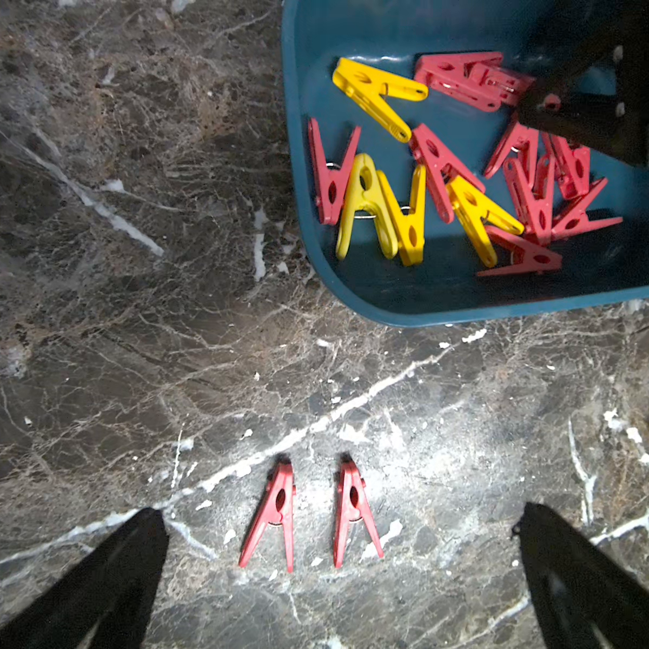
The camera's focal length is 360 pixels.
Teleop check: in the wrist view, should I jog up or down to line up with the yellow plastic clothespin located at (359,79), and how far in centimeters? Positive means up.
10.7

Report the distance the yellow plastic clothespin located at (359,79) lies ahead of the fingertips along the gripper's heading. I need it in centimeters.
18.5

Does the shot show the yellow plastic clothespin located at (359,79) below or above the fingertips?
above

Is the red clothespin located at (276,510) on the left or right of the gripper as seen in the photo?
left

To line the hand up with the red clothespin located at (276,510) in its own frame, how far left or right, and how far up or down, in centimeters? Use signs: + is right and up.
-3.4, -9.6

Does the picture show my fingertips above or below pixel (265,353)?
below

